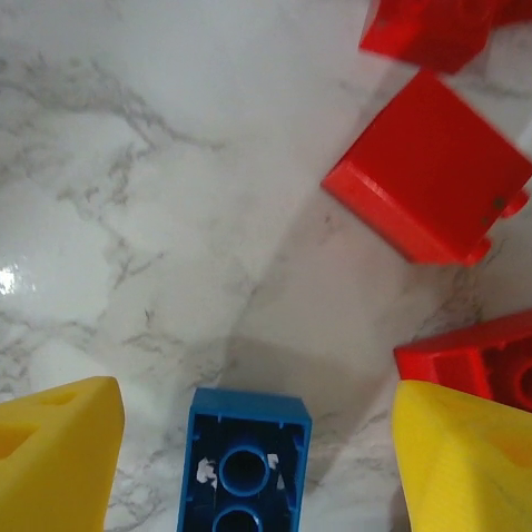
Question: If a divider is placed between the red lego at x=429, y=175 and the blue lego at x=248, y=439, on which side of it in the image does the red lego at x=429, y=175 end up, right or left?
Answer: Right

Question: If the blue lego at x=248, y=439 were stacked directly on top of the red lego at x=429, y=175, which way would the blue lego at x=248, y=439 have to shift sideways in the image: left or right?
Answer: Right

